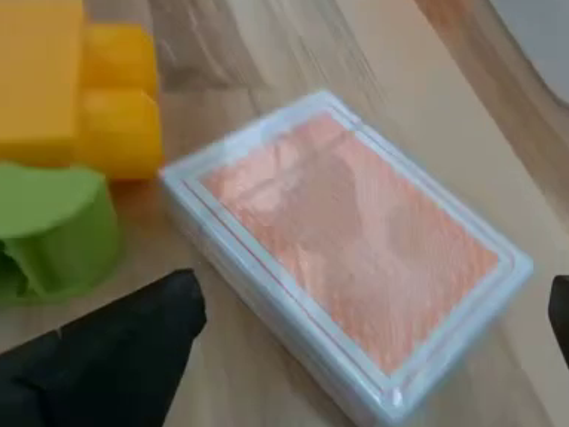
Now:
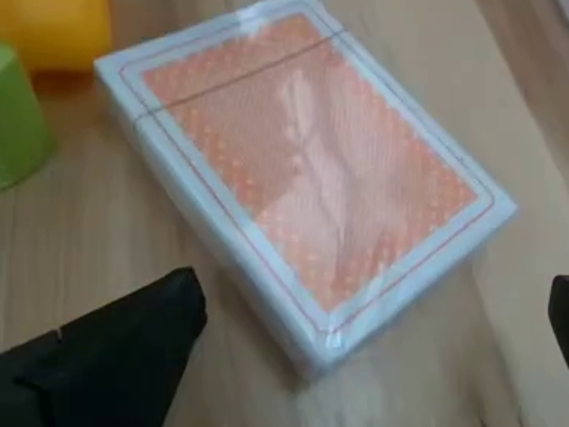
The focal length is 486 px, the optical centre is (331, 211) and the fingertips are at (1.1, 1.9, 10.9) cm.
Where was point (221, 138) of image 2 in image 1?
[275, 229]
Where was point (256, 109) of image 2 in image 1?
[300, 200]
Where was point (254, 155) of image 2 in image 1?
[305, 241]
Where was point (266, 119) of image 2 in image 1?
[310, 208]
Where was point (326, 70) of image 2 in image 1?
[353, 160]
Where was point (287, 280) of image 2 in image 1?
[350, 350]
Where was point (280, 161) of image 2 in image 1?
[327, 244]
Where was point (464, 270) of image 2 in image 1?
[497, 327]
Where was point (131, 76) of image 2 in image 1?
[192, 182]
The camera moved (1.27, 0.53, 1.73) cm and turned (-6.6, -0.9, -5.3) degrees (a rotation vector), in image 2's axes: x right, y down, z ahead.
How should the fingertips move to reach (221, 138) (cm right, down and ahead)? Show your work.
In image 1: (275, 229)
Lens distortion: small
Corrected for the turn = (275, 229) rotated by (6.6, 0.9, 5.3) degrees = (284, 168)
Parallax in x = 284 - 221 = 63 px
Pixels from centre = 284 - 331 = -47 px
Depth = (focal length * move right - pixels from centre * move ahead) / parallax = (486 * 1.27 - (-47) * 1.73) / 63 = (617.22 - (-81.31)) / 63 = 698.53 / 63 = 11.1 cm
Right of the camera = (x - centre x) * depth / focal length = (221 - 331) * 11.1 / 486 = -2.5 cm
Down from the camera = (y - centre y) * depth / focal length = (138 - 211) * 11.1 / 486 = -1.7 cm
From the fingertips = (right, down, depth) - fingertips = (-2.5, -1.7, 11.1) - (1.1, 1.9, 10.9) = (-3.6, -3.6, 0.2) cm
Would closing now pinch that exact spot? no
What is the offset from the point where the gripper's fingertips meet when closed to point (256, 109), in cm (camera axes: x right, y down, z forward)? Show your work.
In image 1: (300, 200)
Lens distortion: small
Corrected for the turn = (300, 200) rotated by (6.6, 0.9, 5.3) degrees = (311, 141)
Parallax in x = 311 - 256 = 55 px
Pixels from centre = 311 - 331 = -20 px
Depth = (focal length * move right - pixels from centre * move ahead) / parallax = (486 * 1.27 - (-20) * 1.73) / 55 = (617.22 - (-34.6)) / 55 = 651.82 / 55 = 11.9 cm
Right of the camera = (x - centre x) * depth / focal length = (256 - 331) * 11.9 / 486 = -1.8 cm
Down from the camera = (y - centre y) * depth / focal length = (109 - 211) * 11.9 / 486 = -2.5 cm
From the fingertips = (right, down, depth) - fingertips = (-1.8, -2.5, 11.9) - (1.1, 1.9, 10.9) = (-2.9, -4.4, 1.0) cm
Would closing now pinch that exact spot? no
